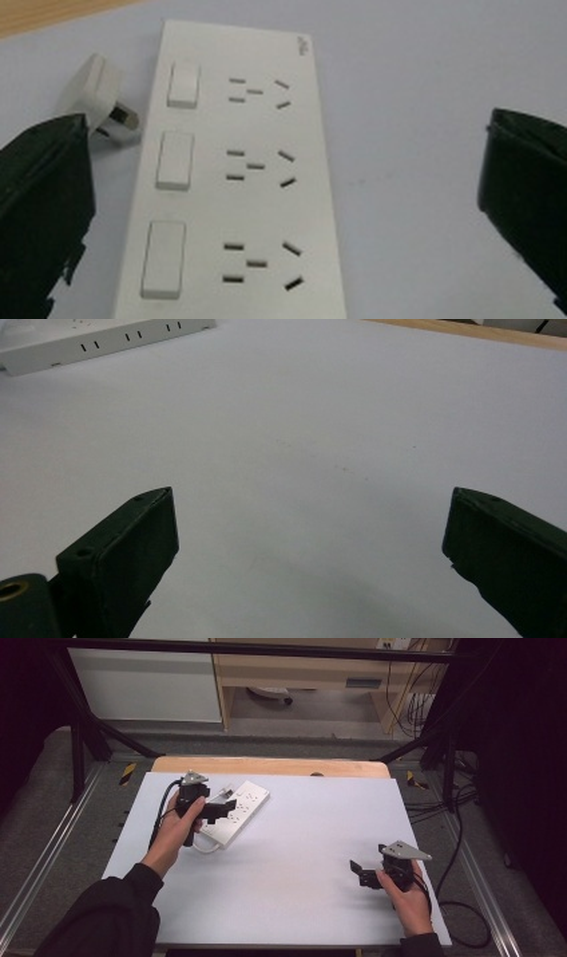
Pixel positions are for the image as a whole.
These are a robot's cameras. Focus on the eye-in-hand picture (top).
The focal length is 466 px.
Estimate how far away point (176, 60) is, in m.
0.240
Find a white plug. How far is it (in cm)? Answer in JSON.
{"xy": [99, 99], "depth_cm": 20.7}
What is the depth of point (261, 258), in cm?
18.1
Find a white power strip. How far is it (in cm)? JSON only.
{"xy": [234, 204], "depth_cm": 19.4}
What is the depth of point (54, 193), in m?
0.077
